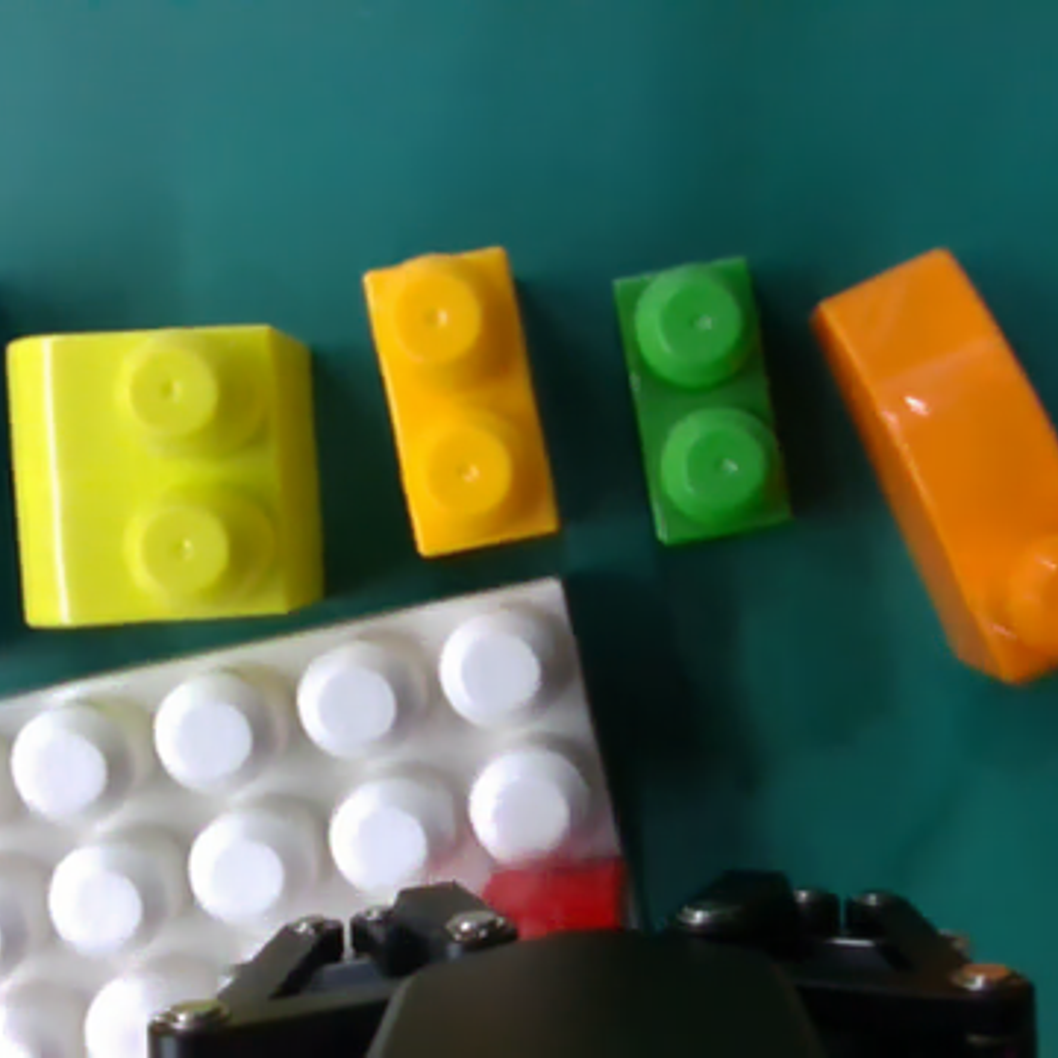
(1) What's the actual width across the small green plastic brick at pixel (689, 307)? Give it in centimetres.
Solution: 3.1 centimetres wide.
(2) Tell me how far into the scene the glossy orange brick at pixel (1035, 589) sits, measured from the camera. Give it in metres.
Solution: Around 0.275 metres.
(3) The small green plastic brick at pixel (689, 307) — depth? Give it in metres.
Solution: I'd estimate 0.288 metres.
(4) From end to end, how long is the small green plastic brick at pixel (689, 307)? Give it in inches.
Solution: I'd put the small green plastic brick at pixel (689, 307) at 2.3 inches.
